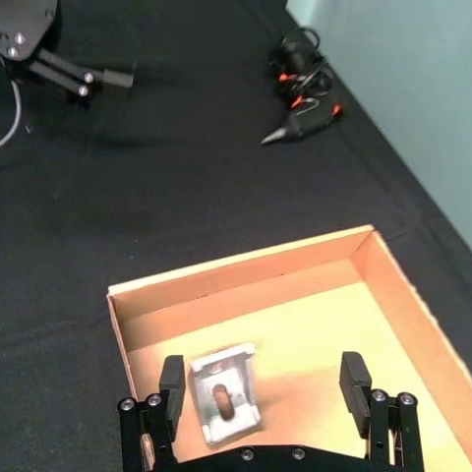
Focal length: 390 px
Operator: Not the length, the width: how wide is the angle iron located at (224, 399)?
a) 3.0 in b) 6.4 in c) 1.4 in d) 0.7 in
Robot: c
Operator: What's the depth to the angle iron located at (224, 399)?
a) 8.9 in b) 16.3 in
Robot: a
